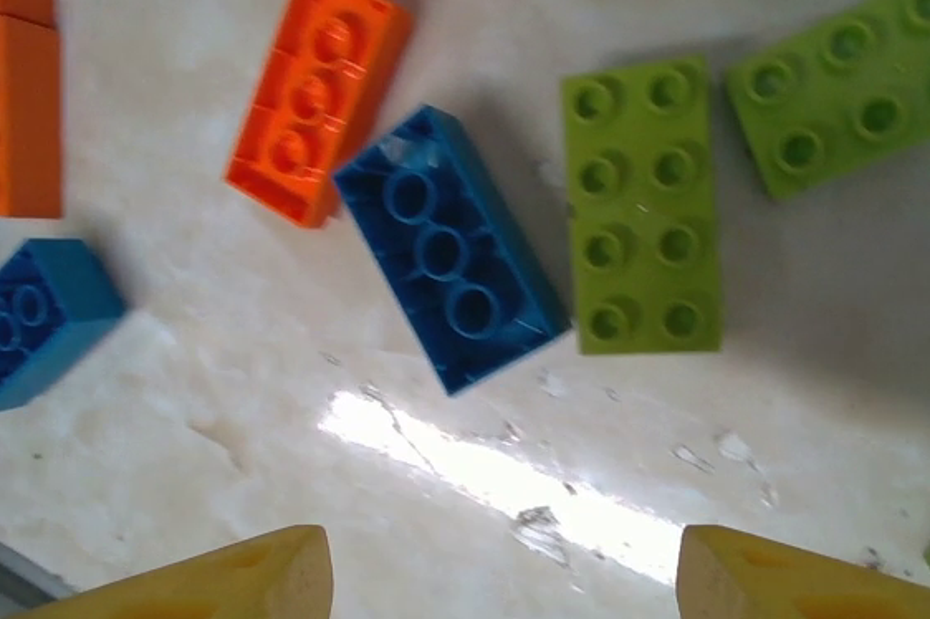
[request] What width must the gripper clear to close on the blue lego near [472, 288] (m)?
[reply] 0.035 m
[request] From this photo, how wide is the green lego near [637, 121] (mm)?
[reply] 31 mm
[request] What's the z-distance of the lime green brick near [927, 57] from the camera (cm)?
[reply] 12.9 cm
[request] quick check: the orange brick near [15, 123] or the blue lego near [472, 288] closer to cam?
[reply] The blue lego
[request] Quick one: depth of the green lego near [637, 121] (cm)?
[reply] 14.1 cm
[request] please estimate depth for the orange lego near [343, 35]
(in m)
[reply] 0.175 m
